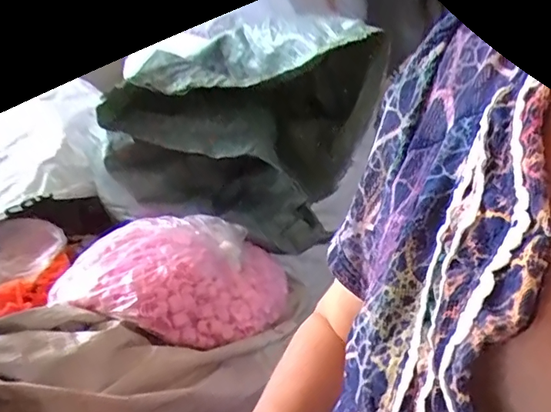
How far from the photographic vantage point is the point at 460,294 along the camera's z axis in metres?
0.17

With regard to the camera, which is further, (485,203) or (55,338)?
(55,338)

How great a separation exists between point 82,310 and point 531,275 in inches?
21.73

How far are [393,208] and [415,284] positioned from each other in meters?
0.06

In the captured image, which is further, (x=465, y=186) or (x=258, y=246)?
(x=258, y=246)

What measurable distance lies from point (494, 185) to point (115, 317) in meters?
0.48

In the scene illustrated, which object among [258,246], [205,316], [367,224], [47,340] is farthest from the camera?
[258,246]

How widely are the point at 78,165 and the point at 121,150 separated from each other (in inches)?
16.60

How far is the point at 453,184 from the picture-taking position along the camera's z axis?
212mm

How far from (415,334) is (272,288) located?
1.659 ft

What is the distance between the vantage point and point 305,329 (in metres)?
0.42

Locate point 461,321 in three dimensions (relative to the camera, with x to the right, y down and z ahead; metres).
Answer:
(0.059, 0.037, 0.157)

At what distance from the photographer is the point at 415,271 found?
0.21 m

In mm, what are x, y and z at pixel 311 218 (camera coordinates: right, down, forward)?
(64, 23, 890)

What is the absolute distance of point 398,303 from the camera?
0.21m

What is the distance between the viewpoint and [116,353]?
517 mm

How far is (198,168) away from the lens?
0.91 metres

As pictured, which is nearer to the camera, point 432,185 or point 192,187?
point 432,185

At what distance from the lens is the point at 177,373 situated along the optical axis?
53.3cm

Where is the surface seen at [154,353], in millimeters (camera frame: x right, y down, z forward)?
(-130, 158, 532)

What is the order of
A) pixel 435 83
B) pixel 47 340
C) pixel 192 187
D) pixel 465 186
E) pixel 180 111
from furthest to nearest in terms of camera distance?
pixel 192 187 → pixel 180 111 → pixel 47 340 → pixel 435 83 → pixel 465 186

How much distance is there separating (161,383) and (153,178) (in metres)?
0.41

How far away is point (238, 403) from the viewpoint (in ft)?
1.85
